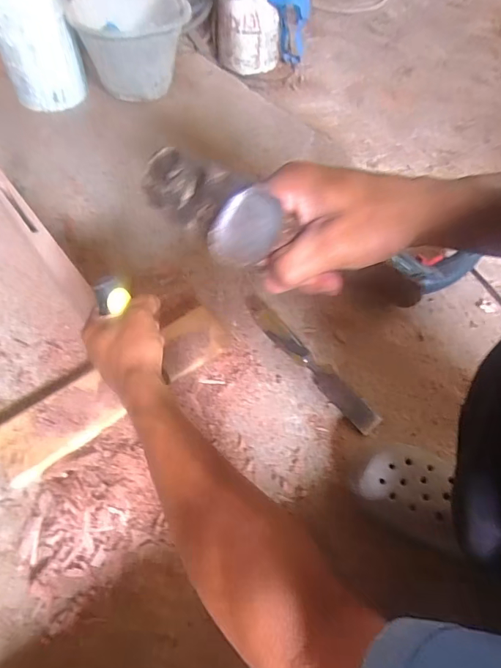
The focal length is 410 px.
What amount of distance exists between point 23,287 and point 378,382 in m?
0.62

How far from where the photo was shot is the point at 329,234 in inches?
9.18

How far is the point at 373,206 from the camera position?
0.23 meters

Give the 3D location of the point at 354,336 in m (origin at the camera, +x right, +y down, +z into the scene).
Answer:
(0.170, 0.006, 0.686)

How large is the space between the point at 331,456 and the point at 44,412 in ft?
1.34

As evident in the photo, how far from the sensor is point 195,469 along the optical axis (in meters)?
0.27

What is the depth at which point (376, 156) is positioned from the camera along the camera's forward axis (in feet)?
3.30

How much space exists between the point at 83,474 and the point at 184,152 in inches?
28.62

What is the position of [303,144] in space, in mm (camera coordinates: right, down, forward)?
(121, -435, 966)

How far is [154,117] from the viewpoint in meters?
0.97

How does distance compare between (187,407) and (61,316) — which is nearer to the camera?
(187,407)

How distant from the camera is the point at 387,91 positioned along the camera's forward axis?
1.19m

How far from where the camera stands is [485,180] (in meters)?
0.27

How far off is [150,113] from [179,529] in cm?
100.2

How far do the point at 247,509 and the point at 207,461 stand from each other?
0.154ft

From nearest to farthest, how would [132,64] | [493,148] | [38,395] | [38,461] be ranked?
[38,461] < [38,395] < [132,64] < [493,148]

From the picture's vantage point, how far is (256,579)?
21.6 centimetres

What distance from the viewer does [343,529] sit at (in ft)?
1.78

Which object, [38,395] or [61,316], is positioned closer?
[38,395]

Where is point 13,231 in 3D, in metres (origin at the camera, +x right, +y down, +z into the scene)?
(-0.452, -0.195, 0.762)

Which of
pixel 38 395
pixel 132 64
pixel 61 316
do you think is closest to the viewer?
pixel 38 395

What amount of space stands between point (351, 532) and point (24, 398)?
0.51 meters

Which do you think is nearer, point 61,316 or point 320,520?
point 320,520
